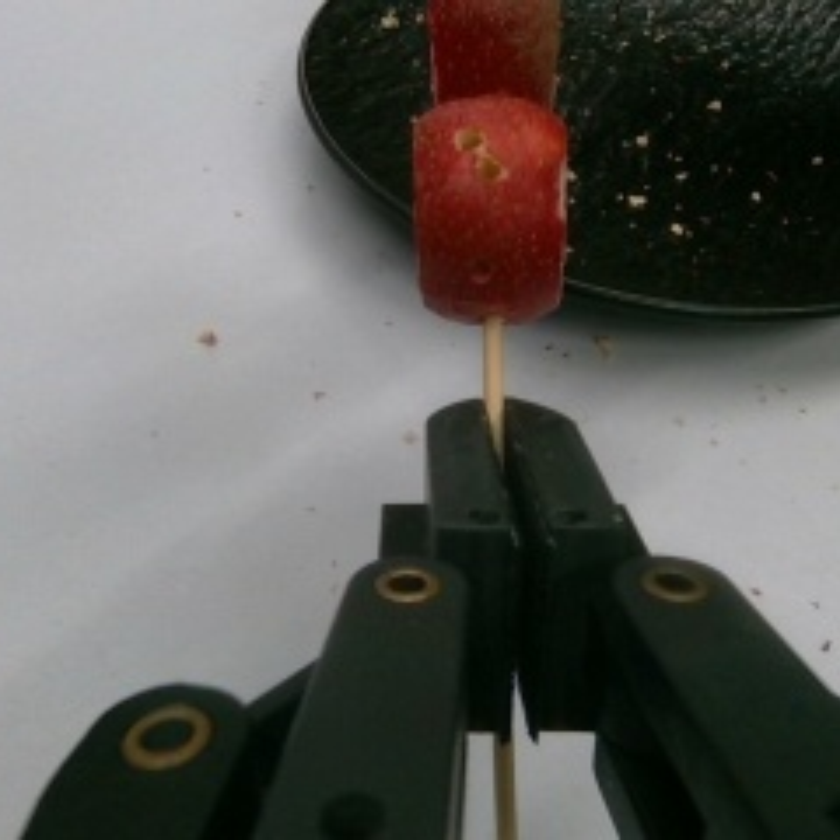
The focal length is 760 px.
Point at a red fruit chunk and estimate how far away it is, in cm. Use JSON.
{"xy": [488, 138], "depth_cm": 8.8}
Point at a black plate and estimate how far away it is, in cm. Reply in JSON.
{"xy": [792, 190], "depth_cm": 21.6}
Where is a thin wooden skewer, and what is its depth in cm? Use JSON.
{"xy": [491, 323], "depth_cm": 9.9}
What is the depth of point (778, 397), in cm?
18.3
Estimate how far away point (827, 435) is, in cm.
17.7
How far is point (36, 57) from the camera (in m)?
0.258
